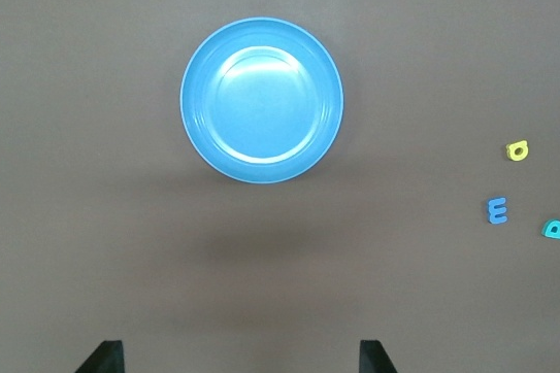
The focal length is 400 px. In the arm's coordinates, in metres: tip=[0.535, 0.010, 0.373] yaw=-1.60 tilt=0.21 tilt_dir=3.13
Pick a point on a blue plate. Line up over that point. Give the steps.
Blue plate: pixel (261, 90)
Where the gripper would land: (258, 163)
Error right in the picture ~ 0.005 m
Error up in the picture ~ 0.090 m
Picture right, in the arm's axes = (cos(yaw), sin(yaw)) = (cos(-1.60), sin(-1.60)) = (-0.029, -1.000)
Picture up, in the arm's axes = (-sin(yaw), cos(yaw)) = (1.000, -0.029)
Move = error right * picture right + error up * picture up = 0.005 * (-0.029, -1.000) + 0.090 * (1.000, -0.029) = (0.090, -0.008) m
New position = tip + move = (0.535, 0.010) + (0.090, -0.008) = (0.625, 0.002) m
Length of the move = sqrt(0.090**2 + (-0.008)**2) = 0.090 m
Lined up before moving (within 0.02 m)? 0.090 >= 0.02, so no
